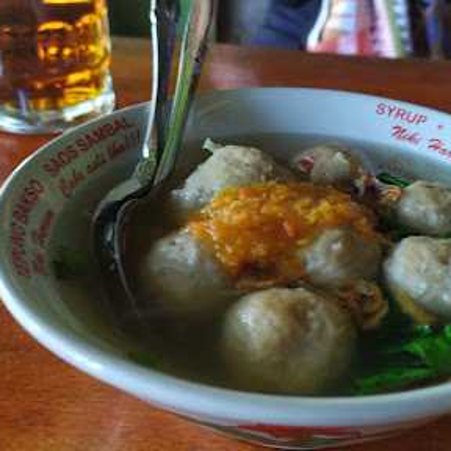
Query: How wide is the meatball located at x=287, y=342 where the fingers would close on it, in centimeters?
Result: 3.8 centimetres
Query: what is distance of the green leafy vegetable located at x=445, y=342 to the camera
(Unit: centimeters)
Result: 34.3 centimetres
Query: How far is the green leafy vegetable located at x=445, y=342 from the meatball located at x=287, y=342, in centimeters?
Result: 5.1 centimetres
